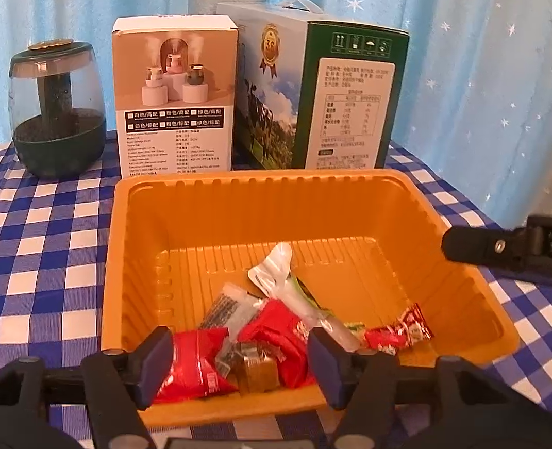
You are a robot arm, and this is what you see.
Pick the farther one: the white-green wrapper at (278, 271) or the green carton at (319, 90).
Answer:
The green carton
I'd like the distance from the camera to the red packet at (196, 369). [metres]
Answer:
0.193 metres
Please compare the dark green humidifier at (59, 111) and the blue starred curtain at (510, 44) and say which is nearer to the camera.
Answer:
The dark green humidifier
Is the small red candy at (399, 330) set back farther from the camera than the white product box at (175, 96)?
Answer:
No
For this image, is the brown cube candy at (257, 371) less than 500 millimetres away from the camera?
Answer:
Yes
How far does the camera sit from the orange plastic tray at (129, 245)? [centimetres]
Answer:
25.7 centimetres
